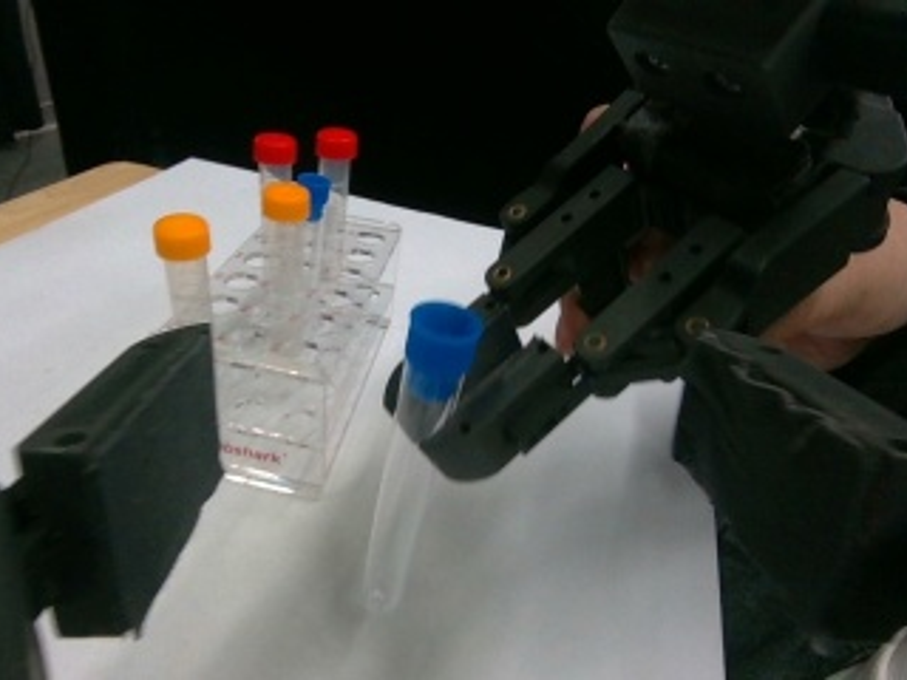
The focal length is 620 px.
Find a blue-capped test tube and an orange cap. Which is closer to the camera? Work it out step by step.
Blue-capped test tube: pixel (446, 327), depth ≈ 14.5 cm
Orange cap: pixel (179, 230), depth ≈ 23.4 cm
Compare the depths: 14.5 < 23.4
Closer to the camera: blue-capped test tube
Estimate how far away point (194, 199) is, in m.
0.550
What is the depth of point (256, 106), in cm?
115.4
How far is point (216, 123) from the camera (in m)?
1.240
